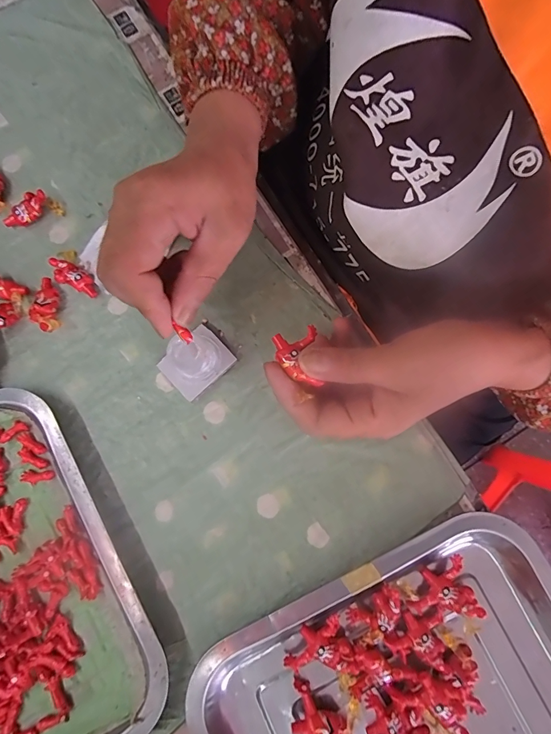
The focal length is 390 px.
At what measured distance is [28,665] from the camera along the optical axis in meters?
0.262

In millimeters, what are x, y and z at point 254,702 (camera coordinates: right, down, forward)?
(-15, 233, 268)

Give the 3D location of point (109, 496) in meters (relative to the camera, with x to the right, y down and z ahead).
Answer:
(-0.127, 0.099, 0.297)

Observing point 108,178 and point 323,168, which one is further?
point 108,178

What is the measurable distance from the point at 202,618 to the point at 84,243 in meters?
0.311

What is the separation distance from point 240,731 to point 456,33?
0.431 meters

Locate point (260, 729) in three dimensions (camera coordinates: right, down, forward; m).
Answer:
(-0.010, 0.248, 0.265)

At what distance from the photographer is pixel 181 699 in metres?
0.265

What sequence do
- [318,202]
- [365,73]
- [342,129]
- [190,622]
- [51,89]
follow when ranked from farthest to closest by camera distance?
1. [51,89]
2. [318,202]
3. [190,622]
4. [342,129]
5. [365,73]

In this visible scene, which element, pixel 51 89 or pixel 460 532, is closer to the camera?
pixel 460 532

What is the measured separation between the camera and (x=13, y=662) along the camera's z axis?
262 millimetres

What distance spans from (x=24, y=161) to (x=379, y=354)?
350 millimetres

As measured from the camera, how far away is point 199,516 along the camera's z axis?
11.53 inches

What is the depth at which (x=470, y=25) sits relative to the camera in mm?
183

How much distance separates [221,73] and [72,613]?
38.5cm

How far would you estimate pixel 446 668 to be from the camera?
259 mm

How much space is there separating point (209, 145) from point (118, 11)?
26.3cm

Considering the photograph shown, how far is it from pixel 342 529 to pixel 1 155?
426 mm

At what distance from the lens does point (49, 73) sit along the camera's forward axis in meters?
0.353

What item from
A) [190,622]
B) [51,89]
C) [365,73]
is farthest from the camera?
[51,89]

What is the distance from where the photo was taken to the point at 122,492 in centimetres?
29.7

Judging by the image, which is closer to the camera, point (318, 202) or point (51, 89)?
point (318, 202)

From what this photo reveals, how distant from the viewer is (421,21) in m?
0.189
